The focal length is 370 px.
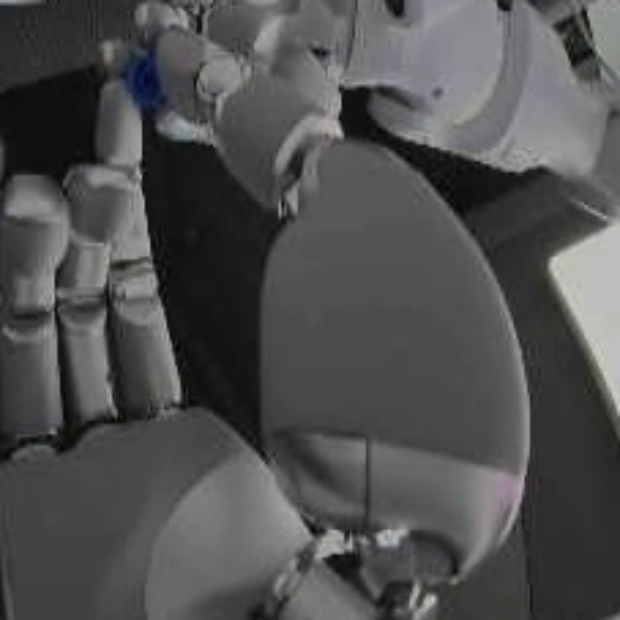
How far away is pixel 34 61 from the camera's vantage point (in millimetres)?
263

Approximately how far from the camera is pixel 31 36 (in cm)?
21.8

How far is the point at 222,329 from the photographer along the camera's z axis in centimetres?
102.1

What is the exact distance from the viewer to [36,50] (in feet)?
0.811

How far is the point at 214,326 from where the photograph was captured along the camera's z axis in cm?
99.9

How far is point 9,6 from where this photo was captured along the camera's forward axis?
157mm

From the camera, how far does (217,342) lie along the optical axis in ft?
3.252
